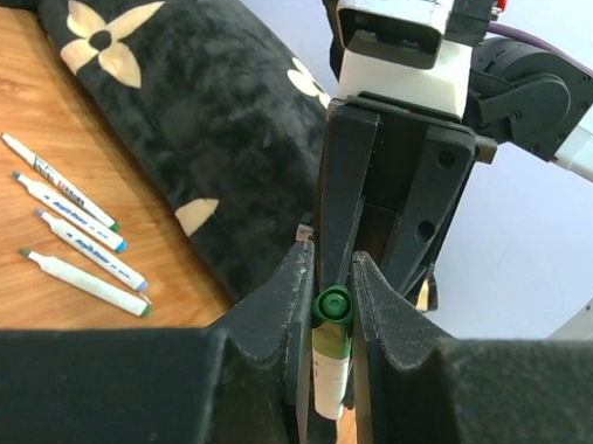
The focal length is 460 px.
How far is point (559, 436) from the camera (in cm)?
3.1
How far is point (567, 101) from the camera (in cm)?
27.0
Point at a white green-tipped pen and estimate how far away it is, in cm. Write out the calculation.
Pixel: (54, 266)
Opposite edges: (20, 250), (148, 312)
Apparent size = √((148 - 20)² + (312 - 250)²) = 142 px
True size ≈ 11.2 cm
Depth = focal length · true size / apparent size = 460 · 11.2 / 142 = 36.3 cm
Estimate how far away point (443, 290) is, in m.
0.778
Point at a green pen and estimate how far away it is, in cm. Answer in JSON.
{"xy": [332, 309], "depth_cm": 12.9}
